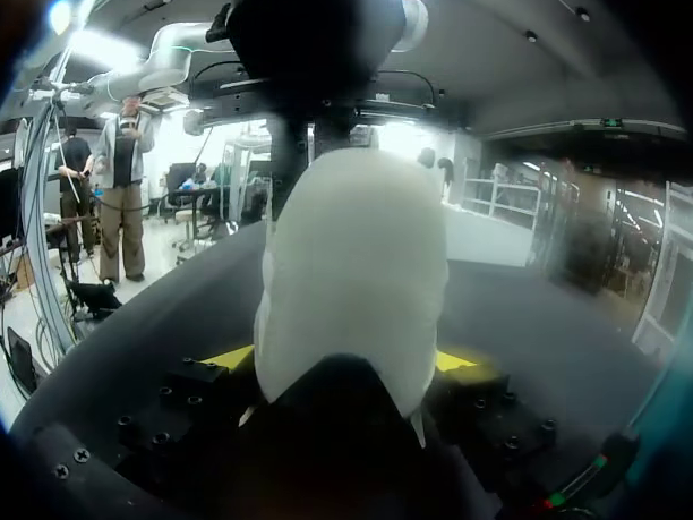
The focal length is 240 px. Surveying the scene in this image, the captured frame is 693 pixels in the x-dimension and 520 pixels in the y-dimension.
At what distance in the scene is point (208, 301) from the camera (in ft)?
0.635

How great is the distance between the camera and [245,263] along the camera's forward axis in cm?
29.5

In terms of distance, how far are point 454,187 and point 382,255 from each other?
5.146 meters

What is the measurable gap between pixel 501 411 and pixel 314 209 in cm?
9.3

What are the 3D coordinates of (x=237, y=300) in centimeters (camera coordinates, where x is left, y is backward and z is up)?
(10.2, -20.5, -3.8)

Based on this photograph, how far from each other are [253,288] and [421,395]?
0.200 metres

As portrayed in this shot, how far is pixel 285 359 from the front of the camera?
7.6 cm

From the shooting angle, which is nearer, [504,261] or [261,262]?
[261,262]

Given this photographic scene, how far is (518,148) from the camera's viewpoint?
12.099 ft

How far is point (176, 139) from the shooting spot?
11.844ft

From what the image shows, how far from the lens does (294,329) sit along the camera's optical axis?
0.076m

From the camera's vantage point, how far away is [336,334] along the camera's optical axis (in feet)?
0.244

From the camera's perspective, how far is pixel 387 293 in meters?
0.074

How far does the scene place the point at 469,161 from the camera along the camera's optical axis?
4.307 m

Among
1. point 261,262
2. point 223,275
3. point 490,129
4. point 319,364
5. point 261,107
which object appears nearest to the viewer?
point 319,364

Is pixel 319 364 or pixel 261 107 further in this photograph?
pixel 261 107

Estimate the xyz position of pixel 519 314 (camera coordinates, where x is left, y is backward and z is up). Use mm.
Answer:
(-222, -243, -68)

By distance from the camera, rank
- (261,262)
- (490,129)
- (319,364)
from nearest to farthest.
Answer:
(319,364) < (261,262) < (490,129)

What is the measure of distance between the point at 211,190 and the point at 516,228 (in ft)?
7.332

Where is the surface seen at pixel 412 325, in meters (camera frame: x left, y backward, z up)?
(-0.023, -0.078, -0.022)

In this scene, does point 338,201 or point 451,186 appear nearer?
point 338,201

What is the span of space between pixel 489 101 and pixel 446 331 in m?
5.023

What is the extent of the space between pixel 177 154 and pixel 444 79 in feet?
17.860
